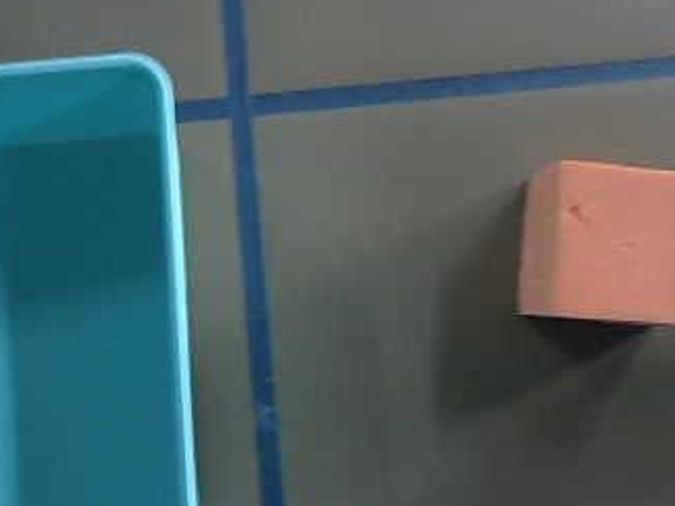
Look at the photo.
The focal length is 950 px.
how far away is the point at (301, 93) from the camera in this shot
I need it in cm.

43.8 cm

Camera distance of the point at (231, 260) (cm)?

43.3 cm

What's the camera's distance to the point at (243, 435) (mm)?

430 mm

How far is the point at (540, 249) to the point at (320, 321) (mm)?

103 mm

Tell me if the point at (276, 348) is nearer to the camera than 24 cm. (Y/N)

N

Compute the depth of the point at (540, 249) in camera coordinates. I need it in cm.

40.6 cm

